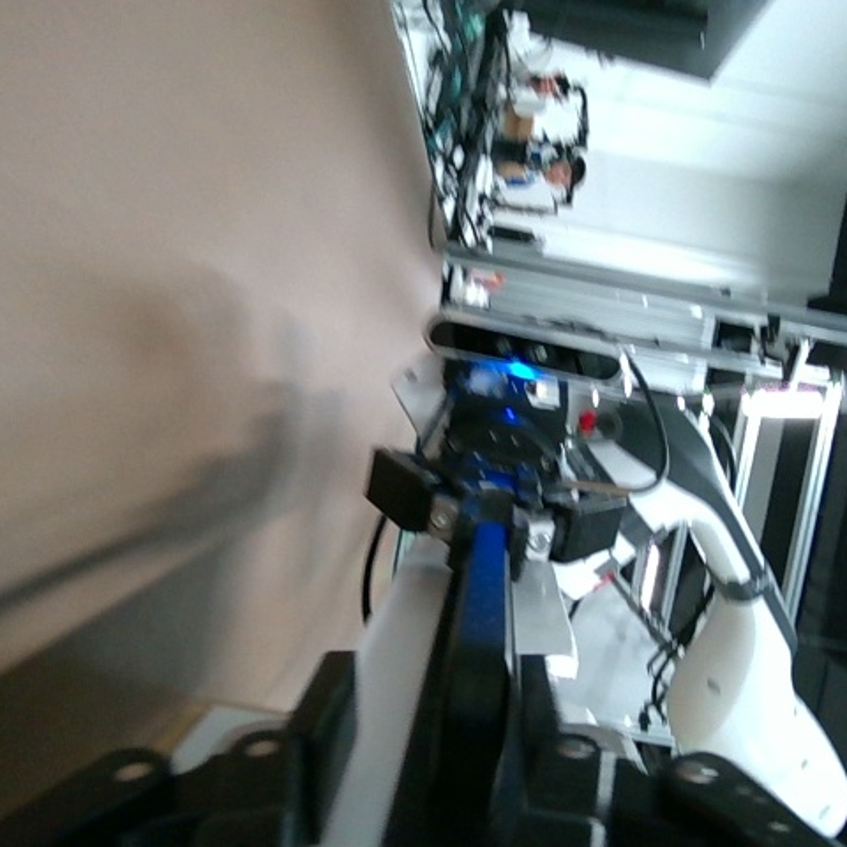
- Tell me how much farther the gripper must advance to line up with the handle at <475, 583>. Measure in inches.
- 0.3 inches
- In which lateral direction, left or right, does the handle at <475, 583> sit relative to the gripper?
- right
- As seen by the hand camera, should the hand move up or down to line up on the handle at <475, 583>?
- up
